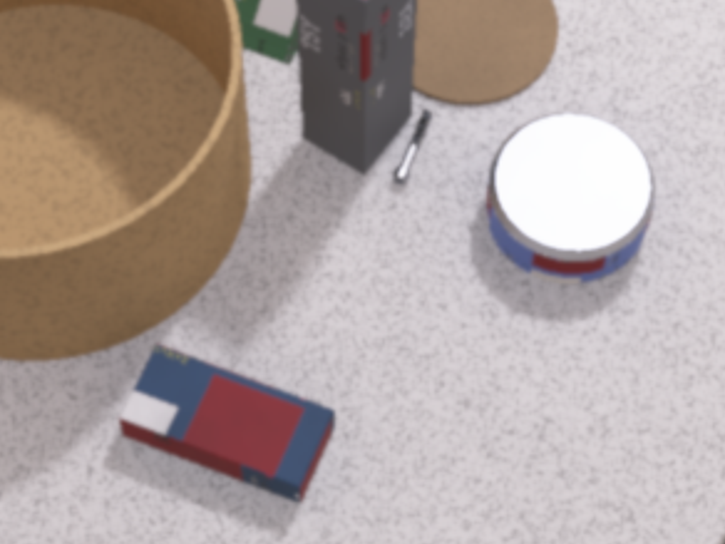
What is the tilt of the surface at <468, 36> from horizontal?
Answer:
0 degrees
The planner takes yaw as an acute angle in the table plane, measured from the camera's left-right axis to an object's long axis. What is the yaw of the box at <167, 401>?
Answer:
22 degrees
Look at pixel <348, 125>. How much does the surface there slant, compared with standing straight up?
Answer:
0 degrees
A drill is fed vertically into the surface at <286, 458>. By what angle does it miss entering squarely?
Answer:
0 degrees
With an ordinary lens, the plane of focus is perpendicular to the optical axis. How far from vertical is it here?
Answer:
63 degrees
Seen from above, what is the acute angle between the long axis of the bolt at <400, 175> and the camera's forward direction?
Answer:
20 degrees
